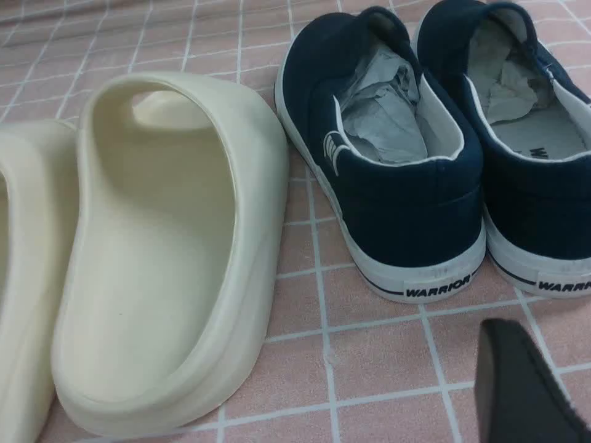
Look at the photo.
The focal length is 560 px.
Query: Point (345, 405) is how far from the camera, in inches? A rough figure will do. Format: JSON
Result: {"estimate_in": 10}
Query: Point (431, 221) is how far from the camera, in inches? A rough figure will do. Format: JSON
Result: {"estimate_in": 10}
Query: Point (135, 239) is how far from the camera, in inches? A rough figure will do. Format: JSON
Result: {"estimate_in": 13}
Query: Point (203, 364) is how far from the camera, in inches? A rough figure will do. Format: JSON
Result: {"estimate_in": 10}
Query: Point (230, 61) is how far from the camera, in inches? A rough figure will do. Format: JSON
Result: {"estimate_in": 22}
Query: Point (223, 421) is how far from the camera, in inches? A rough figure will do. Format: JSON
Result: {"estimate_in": 11}
